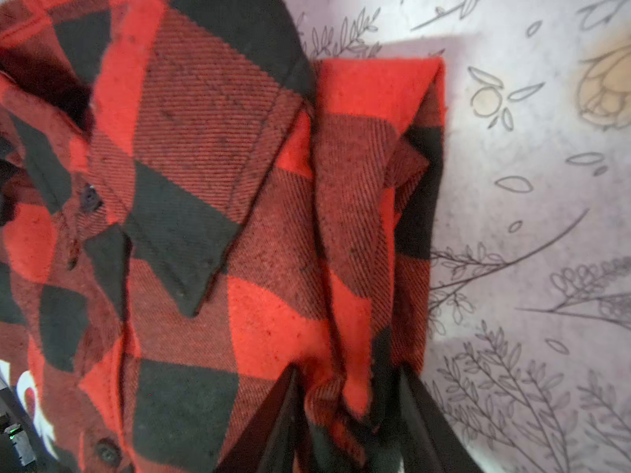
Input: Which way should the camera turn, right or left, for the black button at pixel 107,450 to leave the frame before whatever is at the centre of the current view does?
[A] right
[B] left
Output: A
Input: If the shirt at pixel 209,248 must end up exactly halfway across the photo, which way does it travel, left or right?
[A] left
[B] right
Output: B
